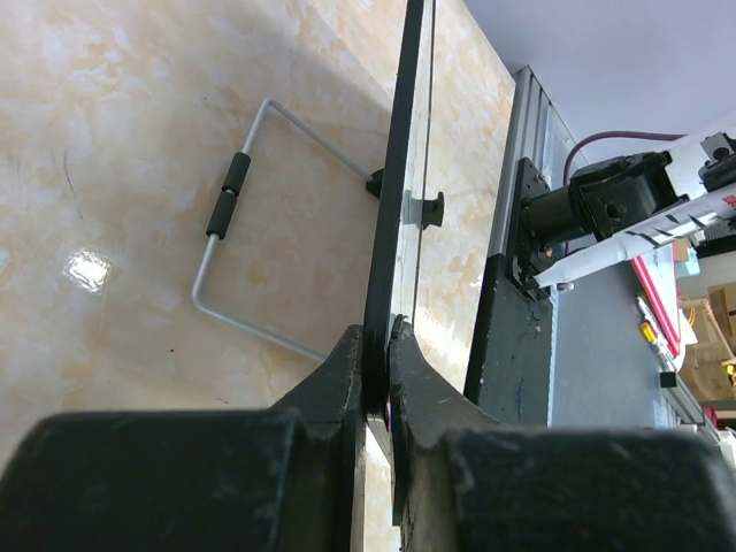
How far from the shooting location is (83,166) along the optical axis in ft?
0.682

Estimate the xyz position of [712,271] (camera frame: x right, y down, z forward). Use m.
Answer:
(2.515, -0.036, 3.298)

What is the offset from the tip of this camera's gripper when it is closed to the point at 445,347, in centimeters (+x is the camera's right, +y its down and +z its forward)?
(5.9, 4.0, 22.7)

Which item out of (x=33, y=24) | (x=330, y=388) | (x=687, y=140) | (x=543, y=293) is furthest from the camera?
(x=543, y=293)

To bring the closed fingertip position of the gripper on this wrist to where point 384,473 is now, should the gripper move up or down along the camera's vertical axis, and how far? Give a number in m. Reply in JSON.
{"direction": "down", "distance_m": 0.109}

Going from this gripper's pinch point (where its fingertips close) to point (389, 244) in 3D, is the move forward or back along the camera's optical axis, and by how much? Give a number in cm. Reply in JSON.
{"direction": "back", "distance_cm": 4.2}

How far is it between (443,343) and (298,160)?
18.6 cm

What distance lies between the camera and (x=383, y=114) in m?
0.393

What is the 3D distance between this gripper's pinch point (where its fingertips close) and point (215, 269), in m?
0.130

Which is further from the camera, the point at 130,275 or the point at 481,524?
the point at 130,275

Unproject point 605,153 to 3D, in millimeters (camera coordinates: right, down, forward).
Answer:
(409, -218, 787)

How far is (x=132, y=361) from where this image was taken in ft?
0.664

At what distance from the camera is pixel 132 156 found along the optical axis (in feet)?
0.739

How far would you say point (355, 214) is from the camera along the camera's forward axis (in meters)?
0.335

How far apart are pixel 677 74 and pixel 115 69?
0.753 meters

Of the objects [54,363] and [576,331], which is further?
[576,331]

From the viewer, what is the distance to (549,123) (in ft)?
2.300

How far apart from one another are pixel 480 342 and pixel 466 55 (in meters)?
0.356

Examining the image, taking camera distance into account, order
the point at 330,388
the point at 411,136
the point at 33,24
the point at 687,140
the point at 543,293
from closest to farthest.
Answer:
the point at 330,388 < the point at 411,136 < the point at 33,24 < the point at 687,140 < the point at 543,293

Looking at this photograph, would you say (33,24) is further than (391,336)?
Yes

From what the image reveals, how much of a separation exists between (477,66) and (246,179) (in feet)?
1.369

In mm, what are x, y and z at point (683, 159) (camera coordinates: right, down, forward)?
(289, -110, 414)

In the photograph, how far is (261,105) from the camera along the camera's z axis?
29.3 centimetres

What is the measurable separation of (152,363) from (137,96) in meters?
0.140

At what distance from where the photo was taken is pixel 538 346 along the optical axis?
48.5 centimetres

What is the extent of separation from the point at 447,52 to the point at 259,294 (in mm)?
403

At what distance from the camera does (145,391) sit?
203 millimetres
